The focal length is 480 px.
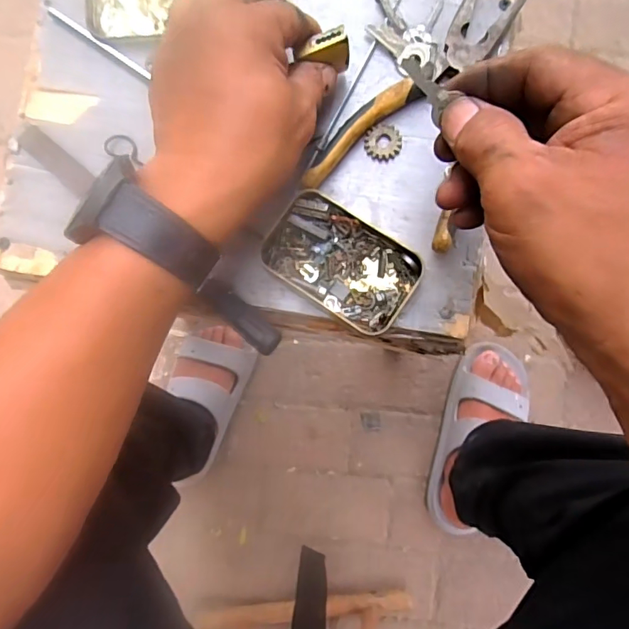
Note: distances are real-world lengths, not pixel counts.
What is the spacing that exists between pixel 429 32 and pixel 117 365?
0.29m

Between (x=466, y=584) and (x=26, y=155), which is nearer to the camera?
(x=26, y=155)

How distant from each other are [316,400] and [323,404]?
0.044 ft

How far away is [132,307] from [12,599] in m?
0.13

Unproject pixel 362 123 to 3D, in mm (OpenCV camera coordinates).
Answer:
(31, -121, 303)

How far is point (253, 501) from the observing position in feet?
2.42

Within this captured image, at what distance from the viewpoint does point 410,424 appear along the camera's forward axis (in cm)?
73.4

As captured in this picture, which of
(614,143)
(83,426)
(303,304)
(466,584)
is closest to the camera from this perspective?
(614,143)

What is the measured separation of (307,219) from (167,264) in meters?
0.11

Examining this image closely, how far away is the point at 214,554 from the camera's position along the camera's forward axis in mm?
726

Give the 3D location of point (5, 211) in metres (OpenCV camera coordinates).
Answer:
(-0.212, -0.071, 0.326)

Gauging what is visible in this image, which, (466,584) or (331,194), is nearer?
(331,194)

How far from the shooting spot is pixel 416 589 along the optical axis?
71.5 centimetres

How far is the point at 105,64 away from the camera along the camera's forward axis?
329 millimetres

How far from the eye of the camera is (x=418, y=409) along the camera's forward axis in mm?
735

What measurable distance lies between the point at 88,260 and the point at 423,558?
69.3 cm

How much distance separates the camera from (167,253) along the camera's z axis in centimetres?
21.8

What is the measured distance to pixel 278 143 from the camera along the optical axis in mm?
232

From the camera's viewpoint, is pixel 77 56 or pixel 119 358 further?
pixel 77 56

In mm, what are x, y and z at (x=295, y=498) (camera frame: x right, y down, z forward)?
(-30, 284, 734)

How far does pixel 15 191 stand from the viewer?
1.079 ft

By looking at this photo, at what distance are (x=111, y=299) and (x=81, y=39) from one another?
0.23 meters

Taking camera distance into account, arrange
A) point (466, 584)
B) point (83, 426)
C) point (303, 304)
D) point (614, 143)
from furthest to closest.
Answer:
point (466, 584)
point (303, 304)
point (83, 426)
point (614, 143)
